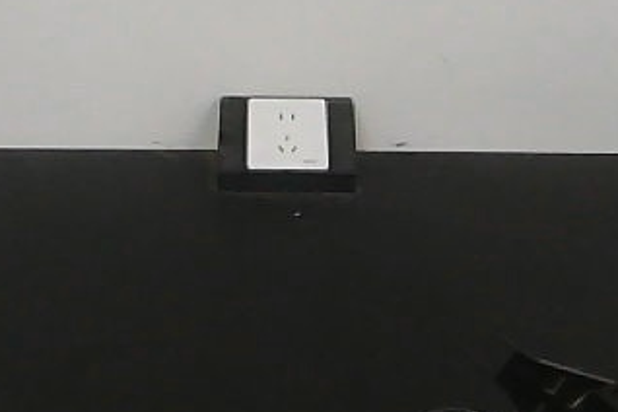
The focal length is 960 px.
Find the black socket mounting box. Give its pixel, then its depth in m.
(343, 175), 0.992 m
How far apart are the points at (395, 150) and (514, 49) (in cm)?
17.1
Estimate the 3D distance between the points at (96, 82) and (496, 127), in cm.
44.5
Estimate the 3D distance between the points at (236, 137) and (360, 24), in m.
0.178
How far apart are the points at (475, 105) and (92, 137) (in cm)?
42.8
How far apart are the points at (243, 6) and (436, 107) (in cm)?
24.0
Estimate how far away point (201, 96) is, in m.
1.057
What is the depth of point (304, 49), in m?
1.034
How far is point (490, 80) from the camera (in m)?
1.041
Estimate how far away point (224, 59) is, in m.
1.039
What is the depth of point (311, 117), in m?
1.019
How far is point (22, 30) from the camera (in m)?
1.022
